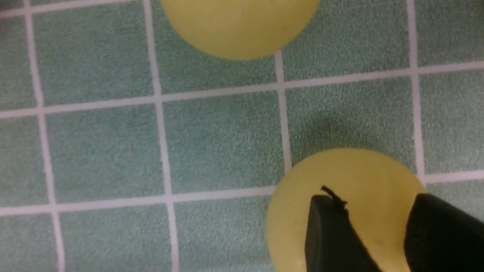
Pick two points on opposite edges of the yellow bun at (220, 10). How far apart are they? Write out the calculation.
Physical size: about 4.8 cm
Endpoints: (164, 10), (315, 10)
Size in pixels = 315 - 164 = 151 px
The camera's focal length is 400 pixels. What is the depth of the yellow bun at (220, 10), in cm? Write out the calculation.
Depth = focal length * physical size / size in pixels = 400 * 4.8 / 151 = 12.7 cm
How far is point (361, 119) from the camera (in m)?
0.147
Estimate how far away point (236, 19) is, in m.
0.119
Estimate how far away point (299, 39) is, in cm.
14.6
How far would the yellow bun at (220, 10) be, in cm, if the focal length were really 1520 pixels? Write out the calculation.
Depth = focal length * physical size / size in pixels = 1520 * 4.8 / 151 = 48.3 cm
